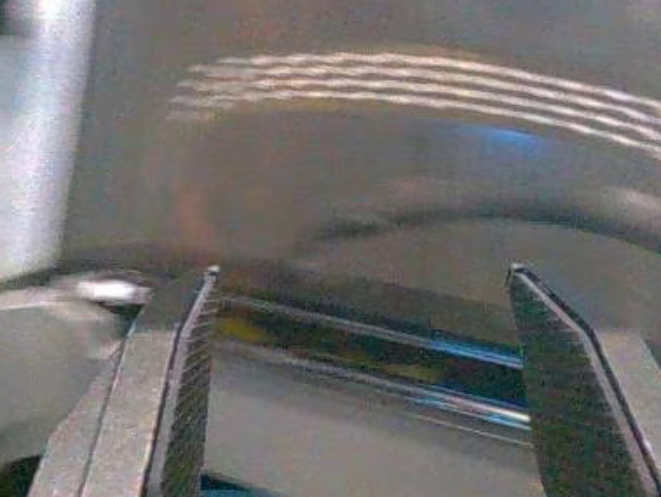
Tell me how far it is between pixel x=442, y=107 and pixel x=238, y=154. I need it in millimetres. 121 millimetres.
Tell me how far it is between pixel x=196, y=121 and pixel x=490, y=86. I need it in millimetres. 171 millimetres.
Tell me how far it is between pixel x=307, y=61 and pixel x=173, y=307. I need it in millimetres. 315 millimetres.
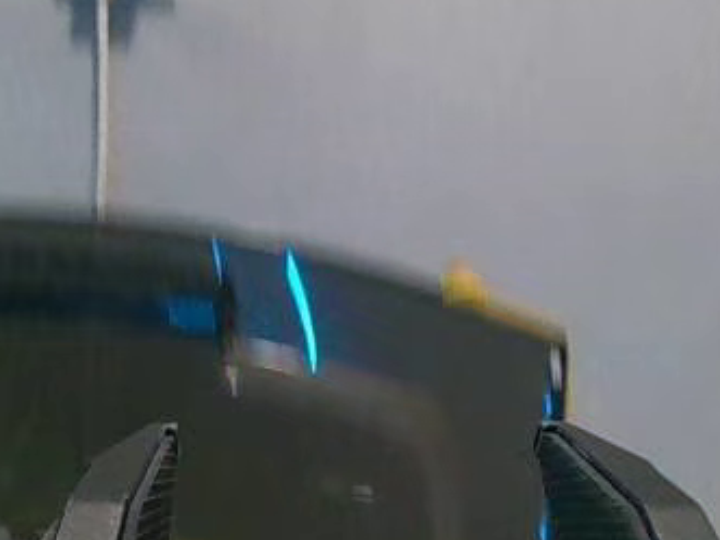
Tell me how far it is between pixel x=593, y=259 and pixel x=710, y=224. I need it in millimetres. 79 millimetres.
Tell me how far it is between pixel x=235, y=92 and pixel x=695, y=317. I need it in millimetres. 320 millimetres.
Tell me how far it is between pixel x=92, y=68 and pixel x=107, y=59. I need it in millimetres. 12 millimetres.
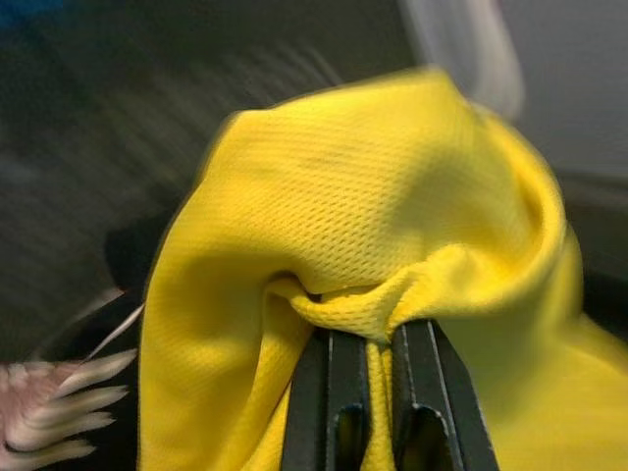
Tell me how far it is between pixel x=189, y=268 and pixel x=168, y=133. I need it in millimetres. 238 millimetres.
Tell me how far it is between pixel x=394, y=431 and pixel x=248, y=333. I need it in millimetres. 41 millimetres.
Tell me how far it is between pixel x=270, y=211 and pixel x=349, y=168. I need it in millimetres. 18 millimetres.
